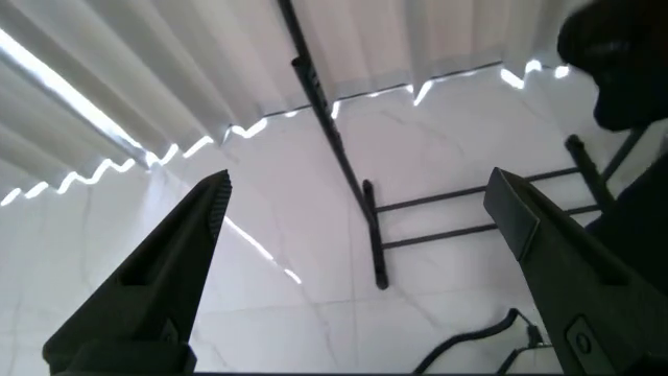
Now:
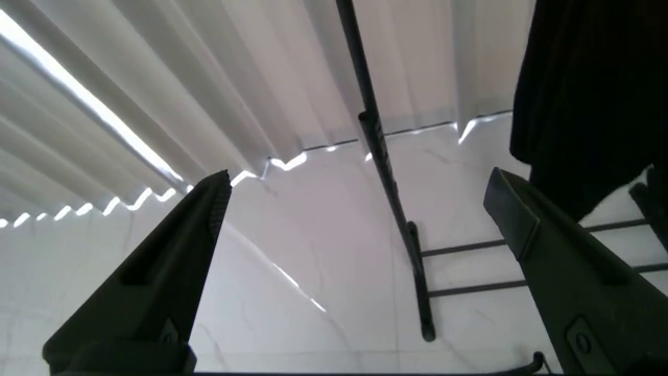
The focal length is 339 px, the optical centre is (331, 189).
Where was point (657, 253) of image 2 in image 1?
[586, 197]
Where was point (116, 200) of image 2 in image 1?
[72, 175]
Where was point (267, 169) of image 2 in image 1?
[227, 137]
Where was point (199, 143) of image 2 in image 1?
[155, 111]
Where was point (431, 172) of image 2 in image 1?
[387, 133]
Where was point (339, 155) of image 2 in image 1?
[298, 120]
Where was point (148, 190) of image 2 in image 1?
[106, 162]
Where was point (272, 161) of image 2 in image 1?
[233, 128]
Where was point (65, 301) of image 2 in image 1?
[24, 278]
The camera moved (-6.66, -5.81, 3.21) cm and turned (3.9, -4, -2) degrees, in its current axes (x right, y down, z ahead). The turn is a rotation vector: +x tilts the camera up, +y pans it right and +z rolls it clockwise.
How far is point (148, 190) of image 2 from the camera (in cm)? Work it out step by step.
In image 1: (106, 162)
Lens distortion: small
Without the rotation = (106, 162) rotated by (-3.9, 4, 2) degrees = (140, 179)
Disparity in y = 179 - 190 = -11 px
Pixels from centre = 179 - 189 = -10 px
Depth = (focal length × move down - pixels from centre × move ahead) / disparity = (339 × (-5.81) - (-10) × 3.21) / (-11) = (-1969.59 - (-32.1)) / (-11) = -1937.49 / (-11) = 176.1 cm
